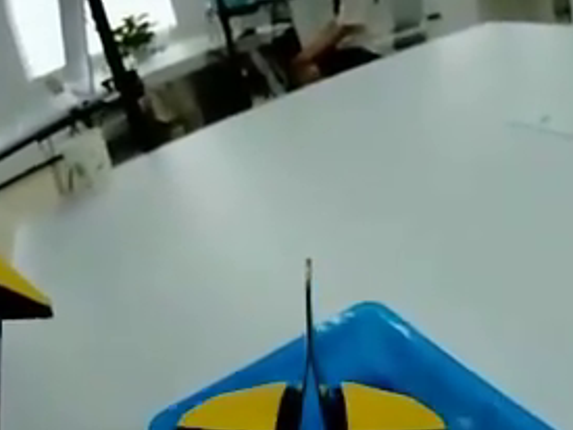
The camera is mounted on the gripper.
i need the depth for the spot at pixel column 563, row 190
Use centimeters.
31.7 centimeters

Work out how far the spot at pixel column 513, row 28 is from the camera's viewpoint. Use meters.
0.892 meters

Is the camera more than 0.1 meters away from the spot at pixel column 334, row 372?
yes

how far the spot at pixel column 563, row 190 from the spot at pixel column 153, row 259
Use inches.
14.7 inches

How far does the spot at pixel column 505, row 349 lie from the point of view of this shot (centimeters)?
21.6 centimeters

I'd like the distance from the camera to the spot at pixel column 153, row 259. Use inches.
15.9 inches

